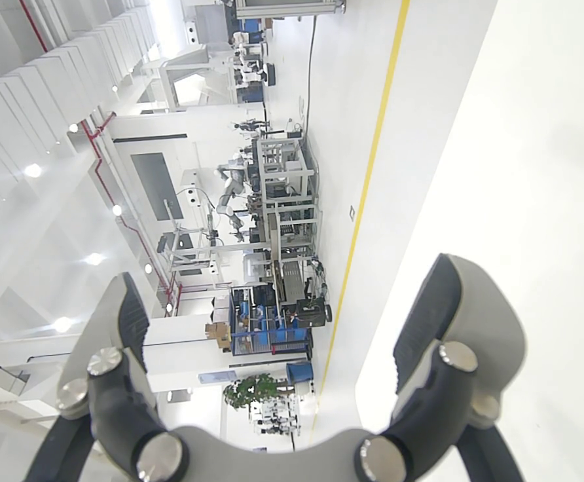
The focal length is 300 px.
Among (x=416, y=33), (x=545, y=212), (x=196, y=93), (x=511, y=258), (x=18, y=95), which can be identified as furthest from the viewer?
(x=196, y=93)

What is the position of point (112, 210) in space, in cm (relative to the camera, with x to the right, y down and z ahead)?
(-366.7, -60.7, 572.0)

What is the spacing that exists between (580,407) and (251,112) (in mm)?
6738

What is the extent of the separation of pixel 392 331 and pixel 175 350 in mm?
6220

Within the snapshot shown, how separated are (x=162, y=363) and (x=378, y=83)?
594.1 centimetres

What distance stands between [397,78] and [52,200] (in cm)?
460.7

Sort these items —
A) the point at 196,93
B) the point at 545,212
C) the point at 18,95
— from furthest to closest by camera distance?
the point at 196,93 → the point at 18,95 → the point at 545,212

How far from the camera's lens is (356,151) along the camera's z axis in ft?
8.95

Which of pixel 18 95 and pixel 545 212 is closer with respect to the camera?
pixel 545 212

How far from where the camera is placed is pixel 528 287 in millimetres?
260

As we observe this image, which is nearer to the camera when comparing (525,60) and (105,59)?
(525,60)

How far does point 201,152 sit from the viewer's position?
20.566 ft

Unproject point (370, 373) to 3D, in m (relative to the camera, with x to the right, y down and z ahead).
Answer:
(0.187, 0.321, 0.699)

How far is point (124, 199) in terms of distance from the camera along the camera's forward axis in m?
5.91

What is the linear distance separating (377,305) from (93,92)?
467.3cm

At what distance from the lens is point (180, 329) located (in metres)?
6.01

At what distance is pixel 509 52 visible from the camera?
264 millimetres

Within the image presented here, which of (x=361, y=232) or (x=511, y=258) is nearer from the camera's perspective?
(x=511, y=258)

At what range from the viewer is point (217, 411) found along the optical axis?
658.2 cm

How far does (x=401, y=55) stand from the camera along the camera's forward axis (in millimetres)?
1875

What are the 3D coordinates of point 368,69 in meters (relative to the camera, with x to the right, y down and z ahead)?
(0.573, -1.294, 2.315)

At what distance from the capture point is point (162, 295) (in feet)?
21.89

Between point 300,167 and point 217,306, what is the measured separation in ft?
10.87
